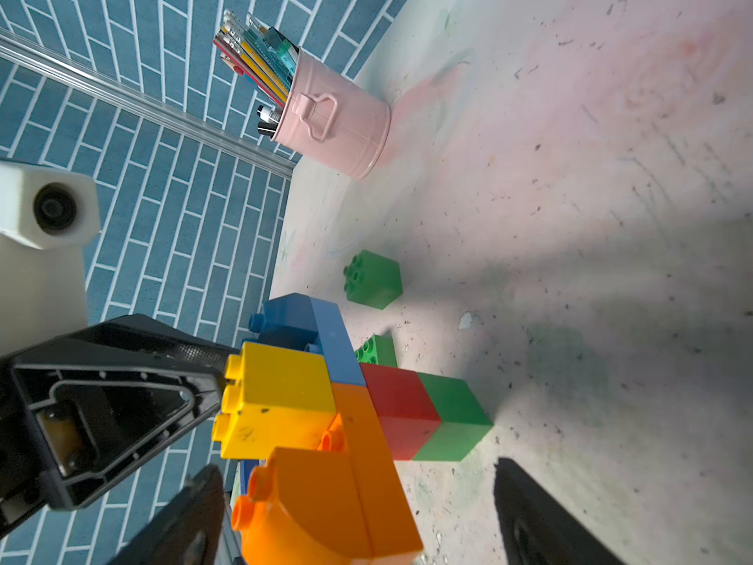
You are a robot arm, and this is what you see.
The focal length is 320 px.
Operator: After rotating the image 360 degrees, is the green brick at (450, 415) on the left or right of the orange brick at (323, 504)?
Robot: right
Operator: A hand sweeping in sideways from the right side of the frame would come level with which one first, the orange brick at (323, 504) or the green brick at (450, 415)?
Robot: the green brick
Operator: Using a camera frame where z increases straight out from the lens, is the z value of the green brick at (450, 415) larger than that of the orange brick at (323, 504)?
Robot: yes
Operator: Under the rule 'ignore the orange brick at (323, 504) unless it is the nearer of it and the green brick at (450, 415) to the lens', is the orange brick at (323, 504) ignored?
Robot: no
